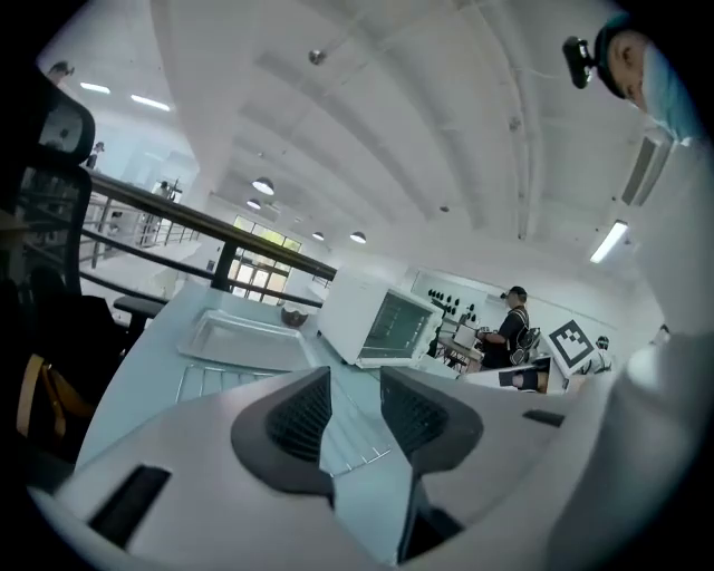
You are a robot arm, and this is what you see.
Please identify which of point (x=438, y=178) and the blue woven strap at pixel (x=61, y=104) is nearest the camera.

Blue woven strap not visible

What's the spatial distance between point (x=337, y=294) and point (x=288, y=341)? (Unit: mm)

223

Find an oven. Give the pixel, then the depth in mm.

(x=380, y=323), 827 millimeters

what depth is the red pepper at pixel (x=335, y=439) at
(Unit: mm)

No red pepper visible

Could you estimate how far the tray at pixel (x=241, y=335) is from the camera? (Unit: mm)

377

